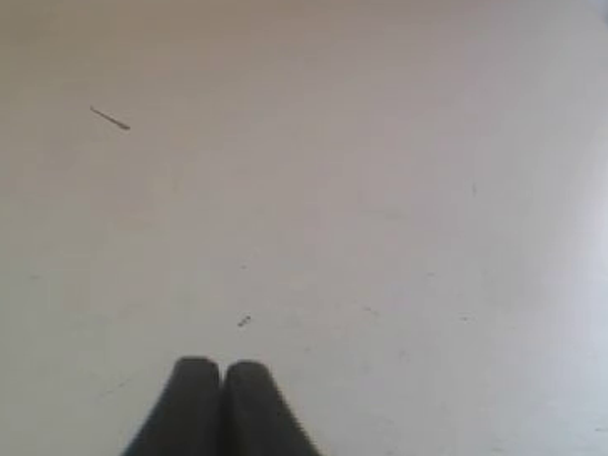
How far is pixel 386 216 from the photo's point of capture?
1.318 feet

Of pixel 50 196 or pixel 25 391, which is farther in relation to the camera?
pixel 50 196

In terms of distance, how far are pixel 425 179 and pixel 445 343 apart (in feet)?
0.375

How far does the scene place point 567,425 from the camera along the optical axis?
31.0 centimetres

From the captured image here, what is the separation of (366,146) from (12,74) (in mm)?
223

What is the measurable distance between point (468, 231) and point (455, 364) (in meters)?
0.087

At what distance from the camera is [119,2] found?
584 mm

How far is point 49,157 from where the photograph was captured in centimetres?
42.2

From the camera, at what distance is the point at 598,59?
54.8 centimetres

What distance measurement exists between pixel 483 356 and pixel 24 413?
0.176 m

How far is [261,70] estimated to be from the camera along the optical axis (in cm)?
51.1

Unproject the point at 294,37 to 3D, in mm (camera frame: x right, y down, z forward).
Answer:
(-6, -129, 552)

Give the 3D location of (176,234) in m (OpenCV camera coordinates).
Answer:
(-0.059, 0.003, 0.380)

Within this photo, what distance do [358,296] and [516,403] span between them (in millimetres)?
76

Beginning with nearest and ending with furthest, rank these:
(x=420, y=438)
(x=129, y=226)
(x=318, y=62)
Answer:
1. (x=420, y=438)
2. (x=129, y=226)
3. (x=318, y=62)

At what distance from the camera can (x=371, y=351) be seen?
13.01 inches

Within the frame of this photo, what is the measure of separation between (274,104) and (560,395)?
0.236 m

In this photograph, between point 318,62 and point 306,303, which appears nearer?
point 306,303

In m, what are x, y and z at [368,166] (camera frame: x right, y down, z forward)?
(0.033, -0.032, 0.434)

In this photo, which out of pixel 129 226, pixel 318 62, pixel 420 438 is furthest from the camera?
pixel 318 62

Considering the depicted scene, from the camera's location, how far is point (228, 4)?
23.35 inches

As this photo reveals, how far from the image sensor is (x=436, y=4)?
60.8 centimetres

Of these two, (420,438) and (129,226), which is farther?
(129,226)
